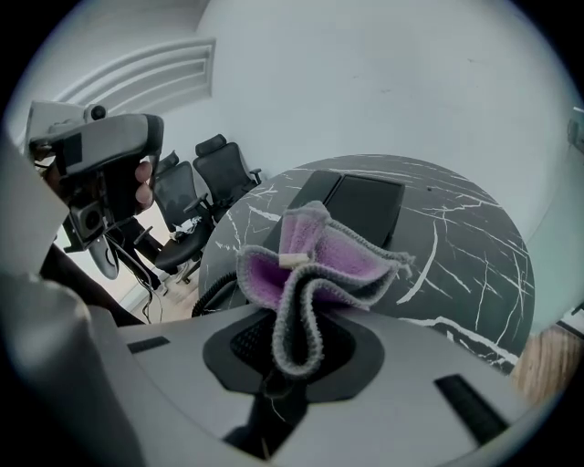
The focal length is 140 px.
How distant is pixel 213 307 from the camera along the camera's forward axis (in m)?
0.170

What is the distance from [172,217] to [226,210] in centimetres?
55.8

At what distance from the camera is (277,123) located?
0.822m

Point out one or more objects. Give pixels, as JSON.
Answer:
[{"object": "cloth", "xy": [316, 264]}]

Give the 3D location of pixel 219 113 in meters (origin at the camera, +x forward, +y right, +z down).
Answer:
(1.129, -0.836, -1.306)

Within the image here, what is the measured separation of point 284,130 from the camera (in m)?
0.829

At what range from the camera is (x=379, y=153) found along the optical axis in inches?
21.30

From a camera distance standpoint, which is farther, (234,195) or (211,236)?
(234,195)

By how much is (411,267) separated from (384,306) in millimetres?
68

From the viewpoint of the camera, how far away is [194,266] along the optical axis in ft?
3.742

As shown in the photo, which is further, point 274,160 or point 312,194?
point 274,160

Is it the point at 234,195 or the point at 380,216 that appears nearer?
the point at 380,216

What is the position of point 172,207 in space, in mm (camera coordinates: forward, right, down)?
(1015, -1136, -225)

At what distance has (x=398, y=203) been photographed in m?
0.112

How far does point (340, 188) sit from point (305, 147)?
83.2 cm

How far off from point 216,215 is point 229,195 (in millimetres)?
294

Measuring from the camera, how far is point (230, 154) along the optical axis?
1265 millimetres

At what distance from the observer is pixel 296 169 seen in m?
0.597
